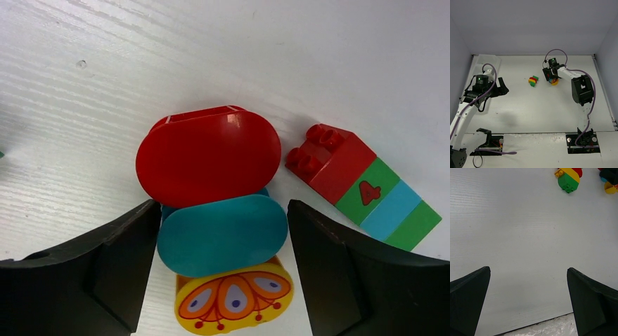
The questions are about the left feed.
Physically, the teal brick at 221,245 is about 6.1cm in length.
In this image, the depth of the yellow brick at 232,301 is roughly 14.0cm.
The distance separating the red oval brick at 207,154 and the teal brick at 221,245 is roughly 4.4cm.
